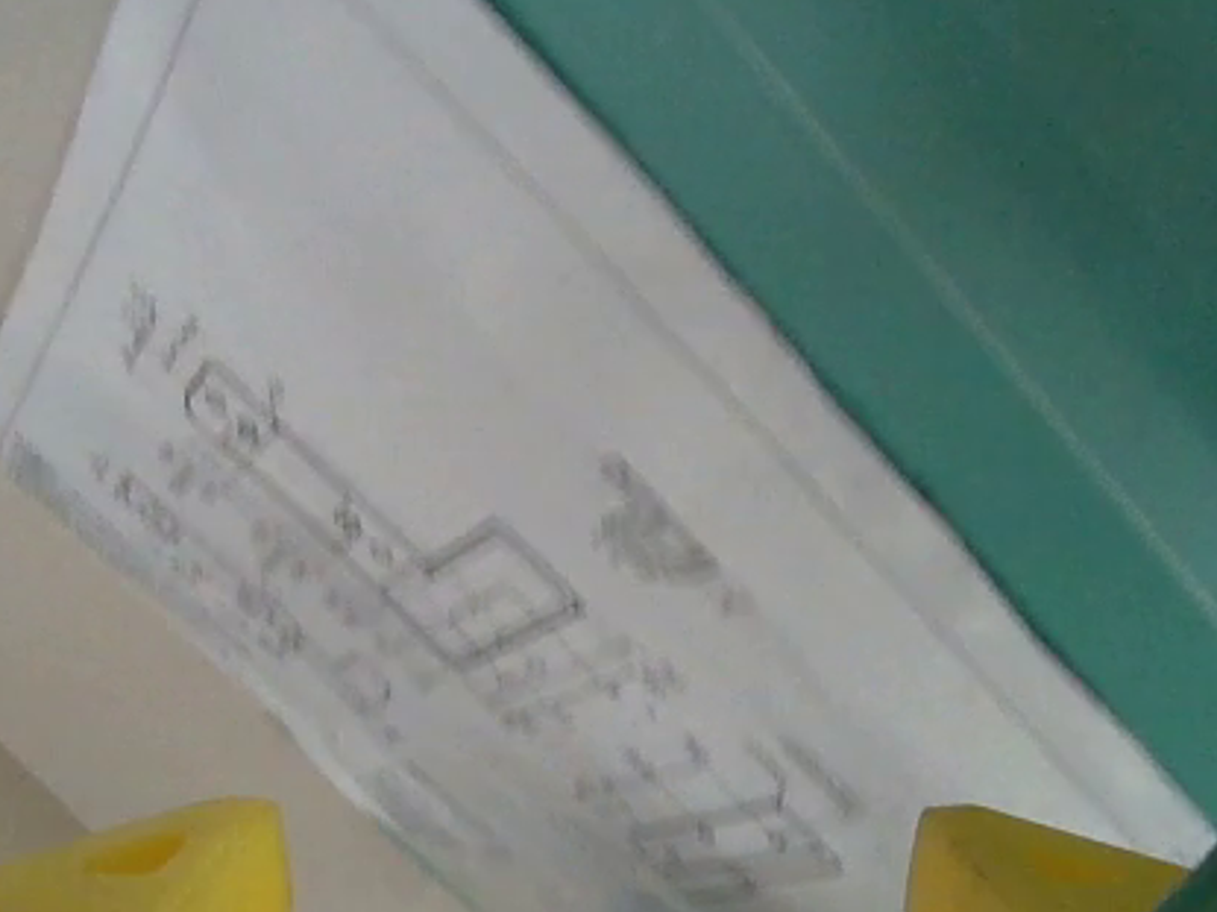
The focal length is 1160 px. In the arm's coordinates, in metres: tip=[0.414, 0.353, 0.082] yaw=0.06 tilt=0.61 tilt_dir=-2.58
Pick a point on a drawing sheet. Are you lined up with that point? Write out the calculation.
Drawing sheet: pixel (370, 362)
Spot straight below the gripper: (881, 428)
Offset right in the picture ≈ -0.077 m
Offset up in the picture ≈ -0.021 m (measured parallel to the ground, though from here the point appears above the landing spot)
Picture right, in the arm's axes = (cos(yaw), sin(yaw)) = (cos(0.06), sin(0.06)) = (0.998, 0.060)
Picture up, in the arm's axes = (-sin(yaw), cos(yaw)) = (-0.060, 0.998)
Move = offset right × picture right + offset up × picture up = -0.077 × (0.998, 0.060) + (-0.021) × (-0.060, 0.998) = (-0.076, -0.026) m
Goal = tip + move = (0.414, 0.353) + (-0.076, -0.026) = (0.338, 0.327) m
Length of the move = √((-0.076)² + (-0.026)²) = 0.080 m
Lined up (within 0.02 m)? 0.080 ≥ 0.02, so no
